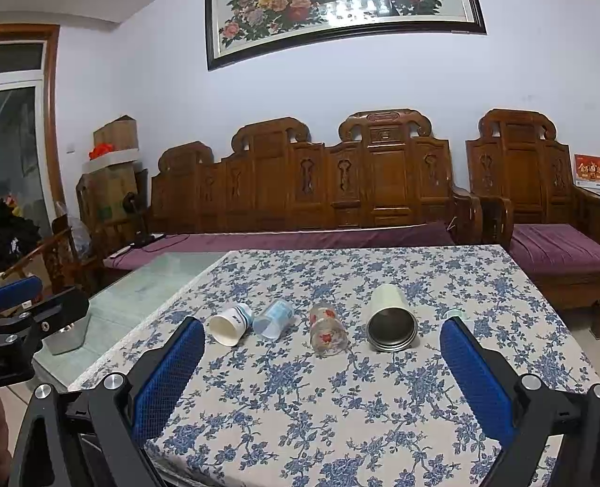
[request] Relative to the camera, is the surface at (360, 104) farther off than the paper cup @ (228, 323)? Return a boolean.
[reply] true
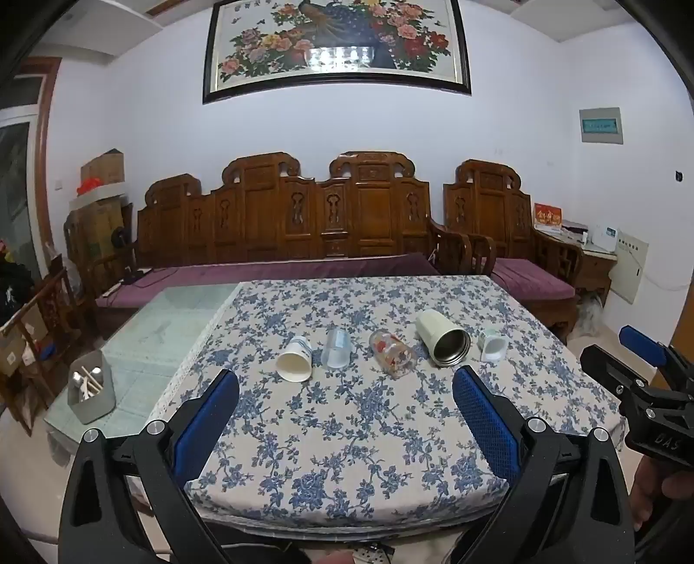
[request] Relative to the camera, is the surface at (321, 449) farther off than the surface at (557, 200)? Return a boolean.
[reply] false
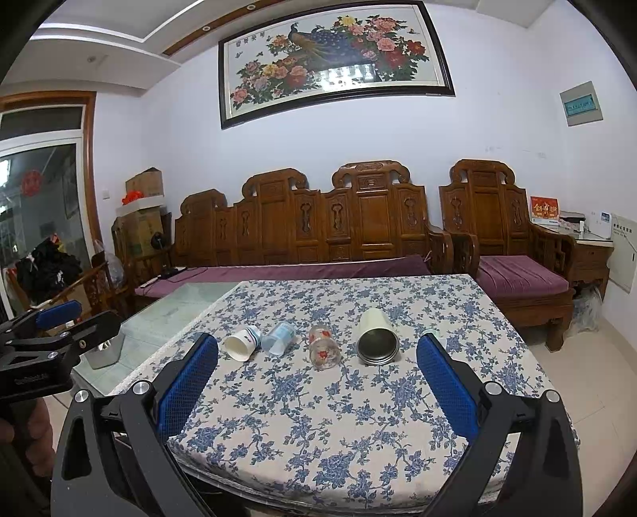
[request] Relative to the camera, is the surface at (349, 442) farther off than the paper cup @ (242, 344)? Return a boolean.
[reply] false
